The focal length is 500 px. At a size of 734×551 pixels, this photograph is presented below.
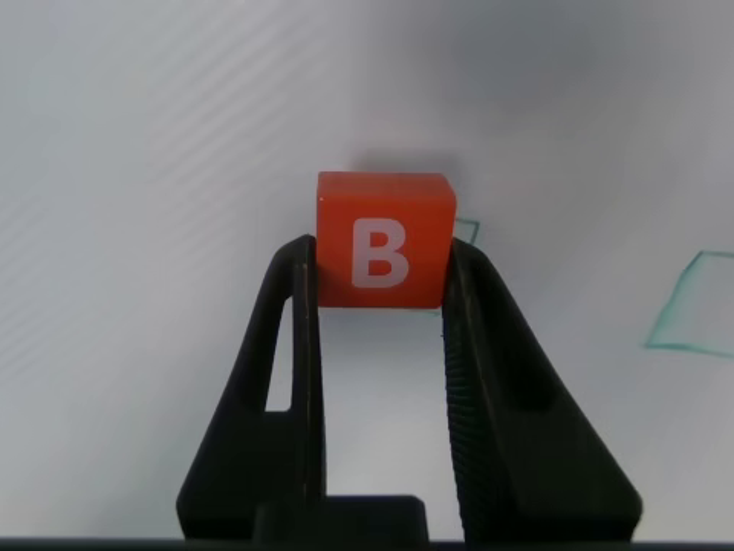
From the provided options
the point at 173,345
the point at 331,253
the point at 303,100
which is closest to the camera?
the point at 331,253

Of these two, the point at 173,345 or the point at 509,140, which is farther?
the point at 173,345

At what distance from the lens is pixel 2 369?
186 mm

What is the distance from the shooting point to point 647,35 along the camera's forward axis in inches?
5.04

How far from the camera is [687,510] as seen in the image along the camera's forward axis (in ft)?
0.764

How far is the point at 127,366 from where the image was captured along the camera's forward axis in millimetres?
185

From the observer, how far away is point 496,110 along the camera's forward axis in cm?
13.7

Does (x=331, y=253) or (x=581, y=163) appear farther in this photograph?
(x=581, y=163)

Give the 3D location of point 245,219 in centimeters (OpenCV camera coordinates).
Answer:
(-3.8, -1.8, 15.3)

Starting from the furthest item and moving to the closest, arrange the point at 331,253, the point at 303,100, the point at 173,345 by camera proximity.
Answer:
the point at 173,345
the point at 303,100
the point at 331,253

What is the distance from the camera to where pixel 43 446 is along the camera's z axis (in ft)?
0.686

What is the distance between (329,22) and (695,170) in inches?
4.38

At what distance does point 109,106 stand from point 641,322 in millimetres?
184

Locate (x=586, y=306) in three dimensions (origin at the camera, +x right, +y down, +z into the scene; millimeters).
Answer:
(74, 11, 172)

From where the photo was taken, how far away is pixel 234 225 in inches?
6.09

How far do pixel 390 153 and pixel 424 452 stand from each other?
130 mm

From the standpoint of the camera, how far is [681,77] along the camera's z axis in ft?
0.438

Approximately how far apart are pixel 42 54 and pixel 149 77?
0.029 meters

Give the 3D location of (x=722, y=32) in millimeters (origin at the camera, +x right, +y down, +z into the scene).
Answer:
(88, -60, 128)

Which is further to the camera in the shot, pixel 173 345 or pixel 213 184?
pixel 173 345

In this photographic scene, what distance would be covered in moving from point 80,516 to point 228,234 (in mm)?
184

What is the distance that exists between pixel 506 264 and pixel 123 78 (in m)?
0.127

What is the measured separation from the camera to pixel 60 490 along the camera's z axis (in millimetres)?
225
